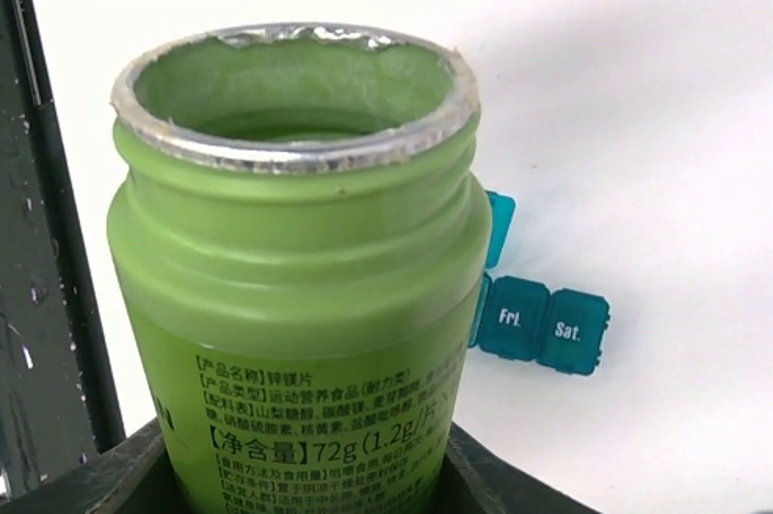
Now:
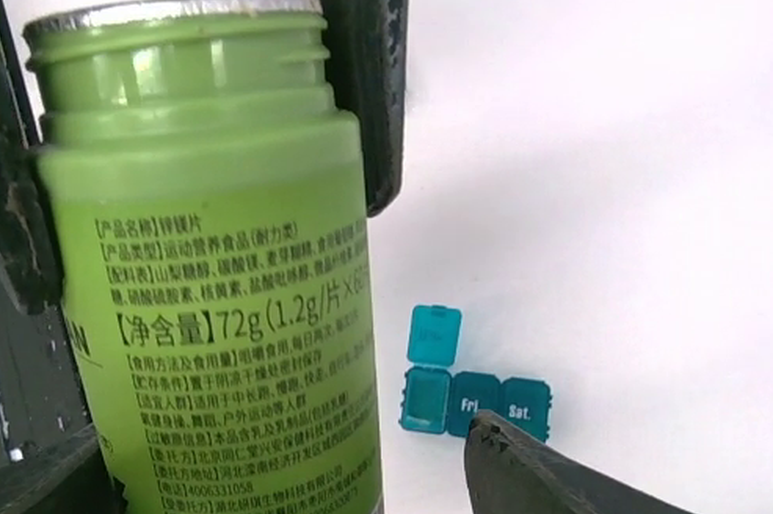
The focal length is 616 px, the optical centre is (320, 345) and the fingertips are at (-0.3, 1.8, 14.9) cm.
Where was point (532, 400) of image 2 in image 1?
[585, 318]
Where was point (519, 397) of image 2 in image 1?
[570, 313]
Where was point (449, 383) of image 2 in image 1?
[487, 288]
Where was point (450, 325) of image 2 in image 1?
[500, 217]
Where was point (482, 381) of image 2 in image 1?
[527, 290]
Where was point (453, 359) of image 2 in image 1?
[497, 260]
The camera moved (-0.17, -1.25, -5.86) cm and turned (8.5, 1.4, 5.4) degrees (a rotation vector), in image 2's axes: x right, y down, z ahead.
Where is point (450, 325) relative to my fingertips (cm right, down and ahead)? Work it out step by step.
In image 1: (500, 217)
Lens distortion: small
Corrected for the turn = (500, 217) rotated by (-8.5, -1.4, -5.4) degrees = (472, 295)
Disparity in y = 295 - 325 = -30 px
Pixels from centre = 295 - 345 = -50 px
Depth = (focal length * move down - pixels from centre * move ahead) / disparity = (616 * (-1.25) - (-50) * (-5.86)) / (-30) = (-770 - 293) / (-30) = -1063 / (-30) = 35.4 cm
Right of the camera = (x - centre x) * depth / focal length = (450 - 320) * 35.4 / 616 = 7.5 cm
Down from the camera = (y - centre y) * depth / focal length = (325 - 345) * 35.4 / 616 = -1.1 cm
From the fingertips = (right, down, depth) - fingertips = (7.5, -1.1, 35.4) - (-0.3, 1.8, 14.9) = (7.8, -2.9, 20.5) cm
Between the fingers? no
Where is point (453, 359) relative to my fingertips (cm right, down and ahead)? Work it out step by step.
In image 1: (497, 260)
Lens distortion: small
Corrected for the turn = (497, 260) rotated by (-8.5, -1.4, -5.4) degrees = (475, 337)
Disparity in x = 475 - 453 = 22 px
Pixels from centre = 475 - 320 = 155 px
Depth = (focal length * move right - pixels from centre * move ahead) / disparity = (616 * (-0.17) - 155 * (-5.86)) / 22 = (-104.72 - (-908.3)) / 22 = 803.58 / 22 = 36.5 cm
Right of the camera = (x - centre x) * depth / focal length = (453 - 320) * 36.5 / 616 = 7.9 cm
Down from the camera = (y - centre y) * depth / focal length = (359 - 345) * 36.5 / 616 = 0.8 cm
From the fingertips = (right, down, depth) - fingertips = (7.9, 0.8, 36.5) - (-0.3, 1.8, 14.9) = (8.2, -1.0, 21.6) cm
Between the fingers? no
